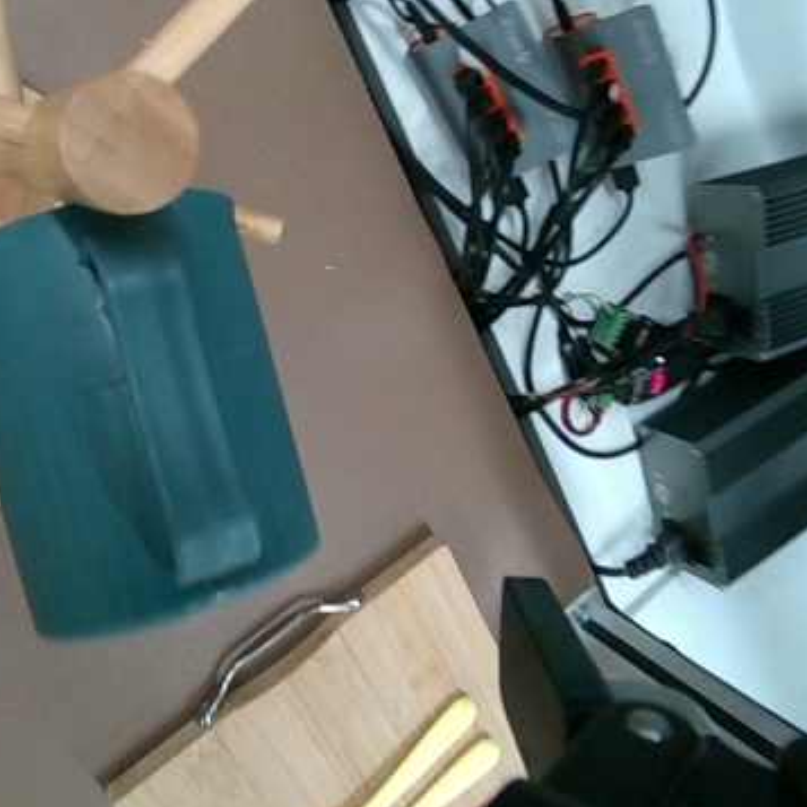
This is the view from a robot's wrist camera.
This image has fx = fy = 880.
I'm trying to aim at the cup at (132, 401) — tell me the sideways and up/down shift. Use centimetres.
Answer: The move is 2.4 cm left and 3.9 cm up.
How far is the cup at (132, 401) beyond where the jaws currently end, along the gripper axis? Use centimetres.
Answer: Estimated 2.1 cm.
